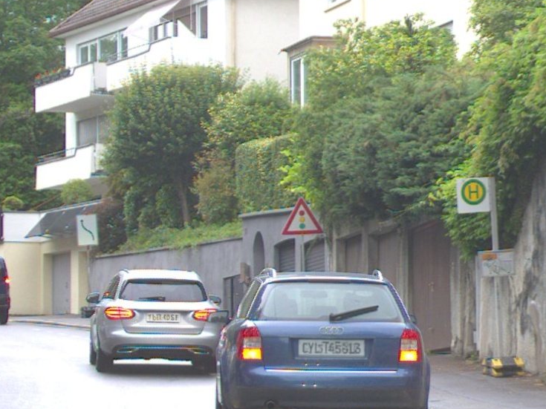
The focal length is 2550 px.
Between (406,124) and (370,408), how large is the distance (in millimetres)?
18702

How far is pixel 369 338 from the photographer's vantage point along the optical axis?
20.2 m

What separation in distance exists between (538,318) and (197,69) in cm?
3602

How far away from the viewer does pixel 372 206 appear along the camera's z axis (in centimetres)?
4311

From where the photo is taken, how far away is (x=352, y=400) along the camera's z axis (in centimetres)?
2031

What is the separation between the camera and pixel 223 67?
69.2 metres

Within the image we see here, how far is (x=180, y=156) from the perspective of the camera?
6951 cm

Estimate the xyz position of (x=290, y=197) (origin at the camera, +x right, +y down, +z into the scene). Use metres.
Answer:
(0.40, -0.16, 60.34)

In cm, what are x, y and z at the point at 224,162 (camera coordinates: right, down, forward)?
(-125, -108, 6595)

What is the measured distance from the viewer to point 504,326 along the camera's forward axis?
37.6 metres

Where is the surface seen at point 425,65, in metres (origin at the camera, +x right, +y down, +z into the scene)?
(2.53, -2.30, 42.42)

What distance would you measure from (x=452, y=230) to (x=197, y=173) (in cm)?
2936

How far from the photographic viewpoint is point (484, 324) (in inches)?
1505

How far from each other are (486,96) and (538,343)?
15.7 feet

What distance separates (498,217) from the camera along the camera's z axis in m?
35.0

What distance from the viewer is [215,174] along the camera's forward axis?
7210 cm

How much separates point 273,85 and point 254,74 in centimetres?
304
